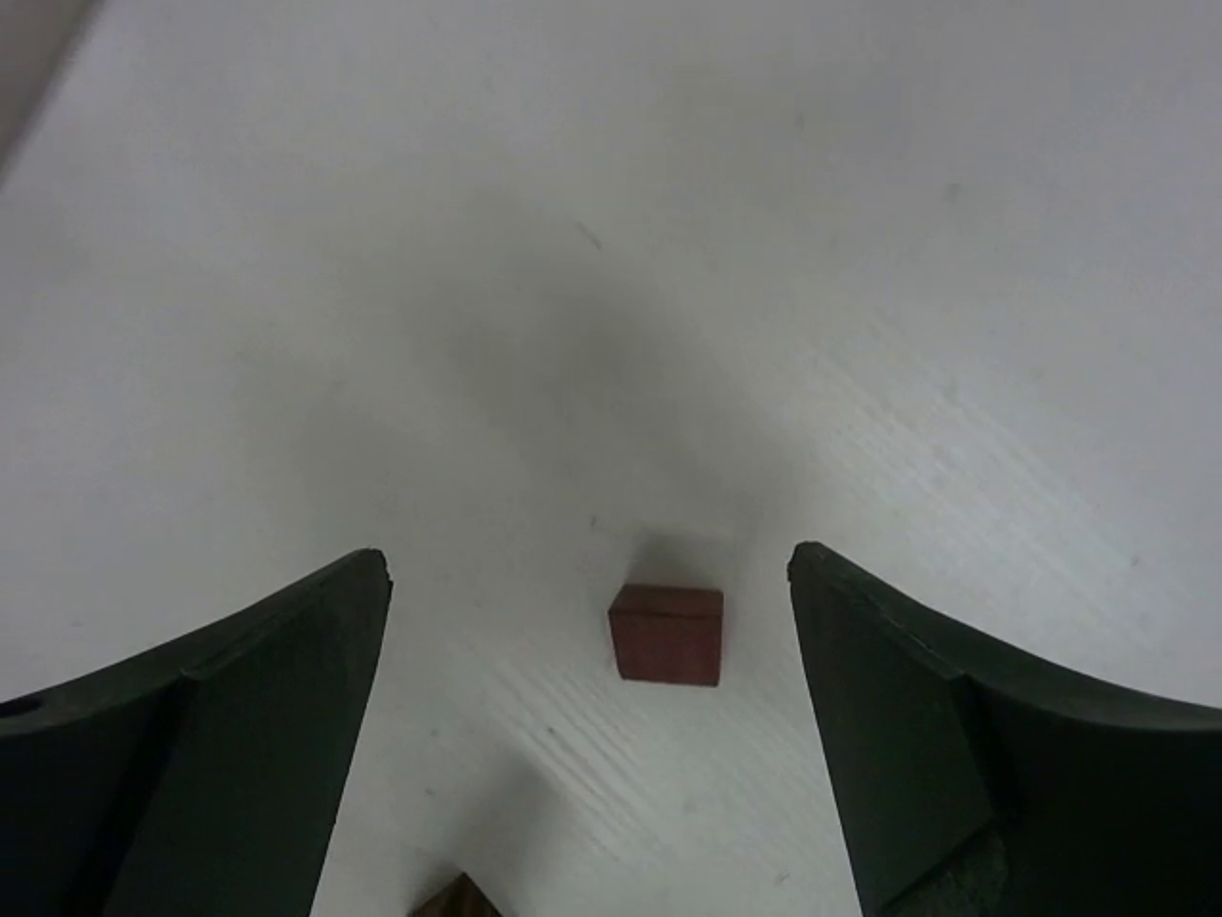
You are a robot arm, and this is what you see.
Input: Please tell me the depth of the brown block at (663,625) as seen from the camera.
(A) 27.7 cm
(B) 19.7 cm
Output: B
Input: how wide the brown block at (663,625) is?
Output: 2.9 cm
